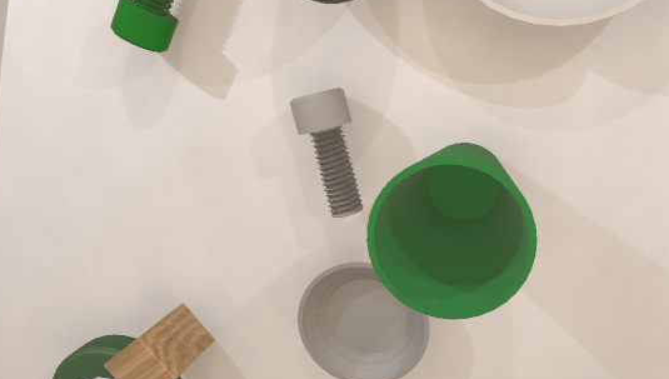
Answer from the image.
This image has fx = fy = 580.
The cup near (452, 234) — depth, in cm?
31.0 centimetres

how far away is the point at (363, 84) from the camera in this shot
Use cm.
33.3 centimetres

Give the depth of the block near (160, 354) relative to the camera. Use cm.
35.5 centimetres

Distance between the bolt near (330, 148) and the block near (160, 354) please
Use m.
0.160 metres

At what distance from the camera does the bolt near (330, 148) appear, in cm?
32.3 centimetres

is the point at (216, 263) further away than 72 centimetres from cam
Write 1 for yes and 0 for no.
0

